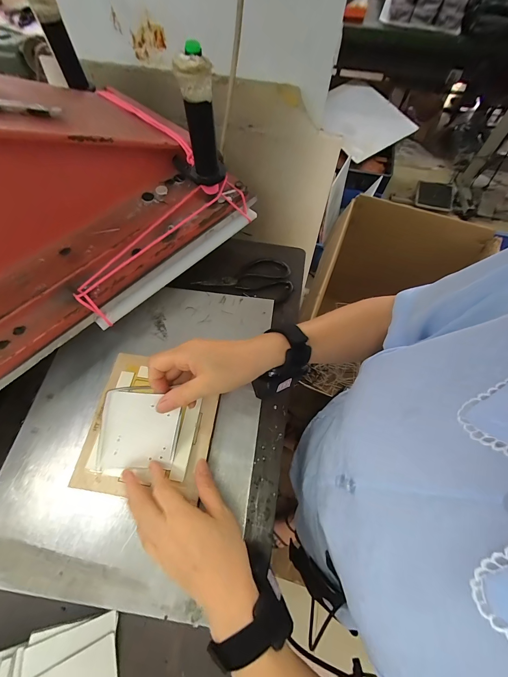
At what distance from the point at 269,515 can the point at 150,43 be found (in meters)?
0.798

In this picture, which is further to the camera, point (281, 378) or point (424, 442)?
point (281, 378)

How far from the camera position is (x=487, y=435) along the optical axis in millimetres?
173

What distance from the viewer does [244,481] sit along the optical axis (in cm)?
37.4

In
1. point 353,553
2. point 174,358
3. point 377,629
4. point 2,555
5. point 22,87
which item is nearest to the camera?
point 377,629

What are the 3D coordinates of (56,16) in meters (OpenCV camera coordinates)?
(-0.283, -0.461, 0.411)

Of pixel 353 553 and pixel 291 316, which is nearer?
pixel 353 553

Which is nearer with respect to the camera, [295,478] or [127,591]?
[127,591]

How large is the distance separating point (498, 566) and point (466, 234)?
1.267 meters

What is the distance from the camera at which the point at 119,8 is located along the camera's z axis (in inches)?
18.84

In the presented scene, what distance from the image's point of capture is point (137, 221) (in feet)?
1.377

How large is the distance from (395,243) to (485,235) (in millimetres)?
302

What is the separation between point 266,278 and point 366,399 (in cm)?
32.7

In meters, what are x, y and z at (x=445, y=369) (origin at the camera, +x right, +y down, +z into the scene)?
(0.149, 0.024, 0.223)

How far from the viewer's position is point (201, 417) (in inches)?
15.05

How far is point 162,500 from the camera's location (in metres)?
0.294

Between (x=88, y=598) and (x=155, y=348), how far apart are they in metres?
0.302

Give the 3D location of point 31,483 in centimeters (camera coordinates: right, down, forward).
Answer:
(-28.2, 18.4, 36.4)

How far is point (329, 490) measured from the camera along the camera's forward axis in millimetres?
296

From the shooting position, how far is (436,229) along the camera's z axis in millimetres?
1098

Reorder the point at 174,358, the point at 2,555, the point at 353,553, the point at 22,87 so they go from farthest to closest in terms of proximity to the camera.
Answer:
1. the point at 22,87
2. the point at 2,555
3. the point at 174,358
4. the point at 353,553

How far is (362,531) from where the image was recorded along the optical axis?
236mm

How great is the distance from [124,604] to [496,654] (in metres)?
0.340
